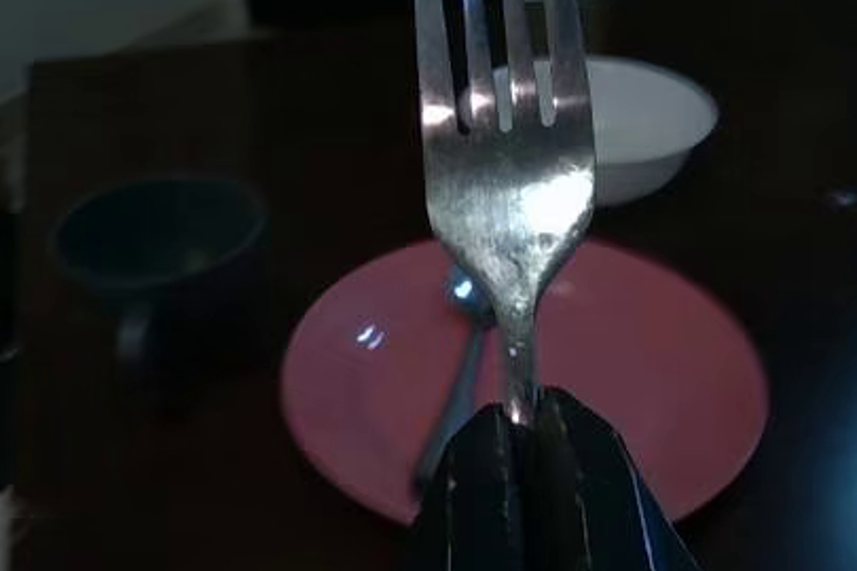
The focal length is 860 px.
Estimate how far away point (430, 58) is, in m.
0.13
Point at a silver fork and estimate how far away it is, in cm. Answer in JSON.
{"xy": [508, 189], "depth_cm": 12.1}
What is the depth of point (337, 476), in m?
0.32
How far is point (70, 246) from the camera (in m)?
0.38
